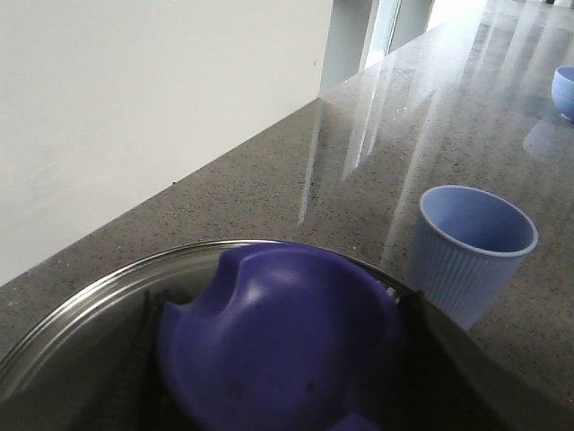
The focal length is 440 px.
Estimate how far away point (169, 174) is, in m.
0.486
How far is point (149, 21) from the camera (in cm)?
37.5
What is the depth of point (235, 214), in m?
0.469
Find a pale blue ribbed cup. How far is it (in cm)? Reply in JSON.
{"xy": [449, 242], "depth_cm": 30.0}
